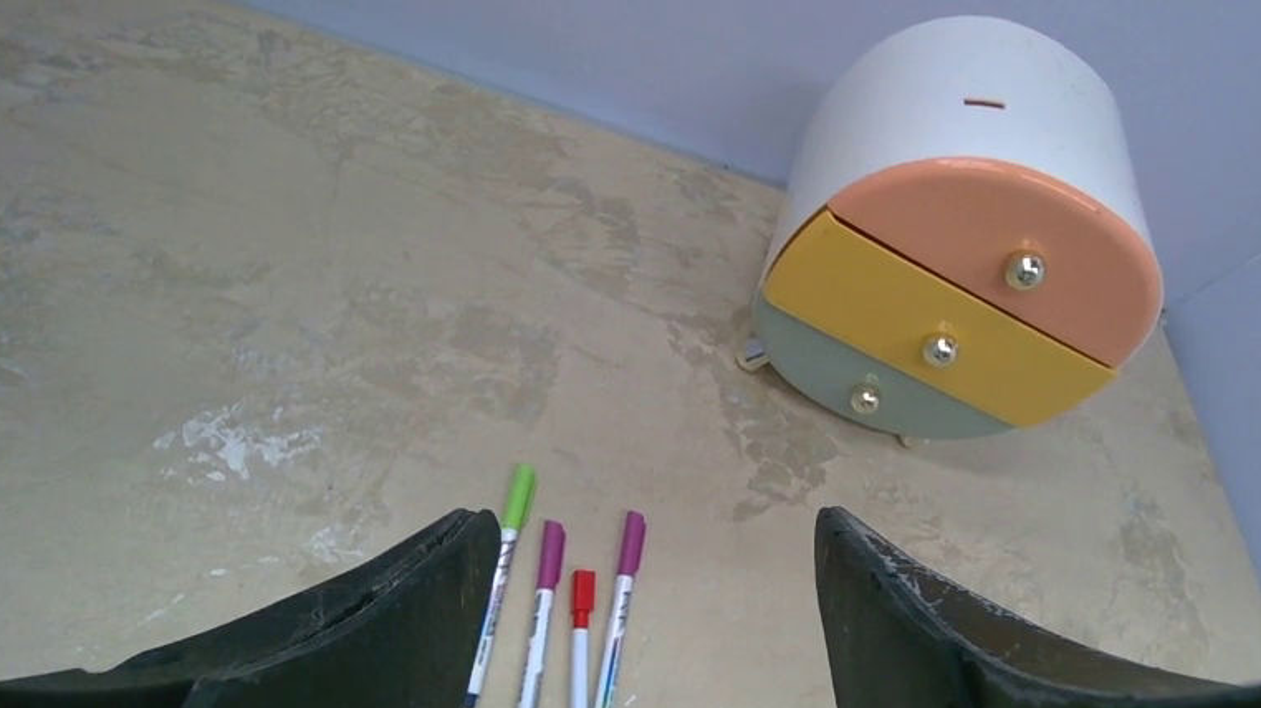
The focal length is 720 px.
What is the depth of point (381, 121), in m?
0.530
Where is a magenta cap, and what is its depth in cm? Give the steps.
Location: (550, 554)
Edge pixels: (547, 587), (555, 523)
Size in pixels = √((555 - 547)² + (587 - 523)²) = 64 px
Actual size ≈ 3.8 cm
Depth = focal length · actual size / size in pixels = 720 · 3.8 / 64 = 42.8 cm
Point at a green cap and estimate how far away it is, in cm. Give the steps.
Location: (522, 492)
Edge pixels: (513, 529), (529, 464)
Size in pixels = √((529 - 513)² + (529 - 464)²) = 67 px
Actual size ≈ 4.1 cm
Depth = focal length · actual size / size in pixels = 720 · 4.1 / 67 = 44.1 cm
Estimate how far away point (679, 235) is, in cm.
59.6
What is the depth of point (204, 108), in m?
0.476
